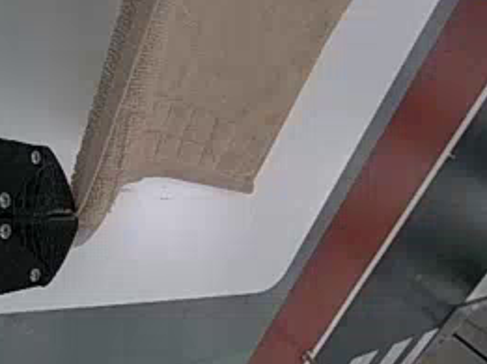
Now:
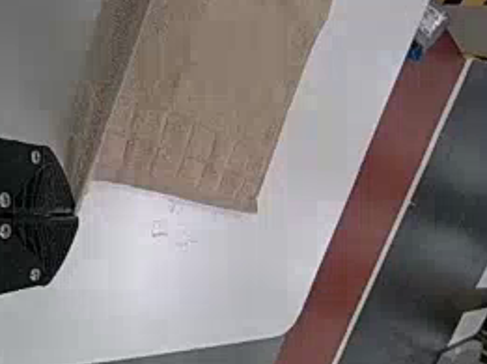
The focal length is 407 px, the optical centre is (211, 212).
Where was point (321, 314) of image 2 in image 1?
[336, 260]
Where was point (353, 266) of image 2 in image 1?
[376, 215]
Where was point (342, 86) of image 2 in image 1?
[349, 33]
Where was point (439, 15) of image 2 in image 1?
out of view
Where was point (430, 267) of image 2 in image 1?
[459, 223]
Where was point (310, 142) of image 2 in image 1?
[304, 96]
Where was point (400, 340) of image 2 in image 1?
[415, 291]
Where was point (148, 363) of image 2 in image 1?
hidden
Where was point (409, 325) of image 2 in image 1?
[428, 278]
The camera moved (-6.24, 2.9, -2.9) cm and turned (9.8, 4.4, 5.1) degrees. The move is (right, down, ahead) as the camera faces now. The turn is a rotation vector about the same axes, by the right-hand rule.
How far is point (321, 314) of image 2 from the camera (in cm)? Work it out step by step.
Match in image 1: (336, 260)
Lens distortion: small
Corrected for the turn = (336, 260) rotated by (-9.8, -4.4, -5.1) degrees = (313, 321)
Shift in x = 313 - 321 = -8 px, too small to triangulate
Depth: about 264.3 cm
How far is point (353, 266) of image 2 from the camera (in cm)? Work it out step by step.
Match in image 1: (376, 215)
Lens distortion: small
Corrected for the turn = (376, 215) rotated by (-9.8, -4.4, -5.1) degrees = (345, 271)
Shift in x = 345 - 353 = -8 px, too small to triangulate
Depth: about 269.2 cm
